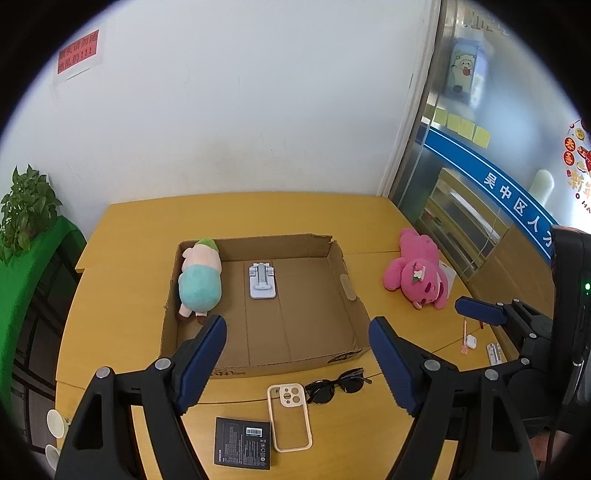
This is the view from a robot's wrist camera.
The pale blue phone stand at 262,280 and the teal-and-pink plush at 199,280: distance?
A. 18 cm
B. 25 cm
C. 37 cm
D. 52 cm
A. 18 cm
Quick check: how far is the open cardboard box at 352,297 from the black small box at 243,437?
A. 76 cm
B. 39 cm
B. 39 cm
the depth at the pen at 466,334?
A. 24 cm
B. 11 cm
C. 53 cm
C. 53 cm
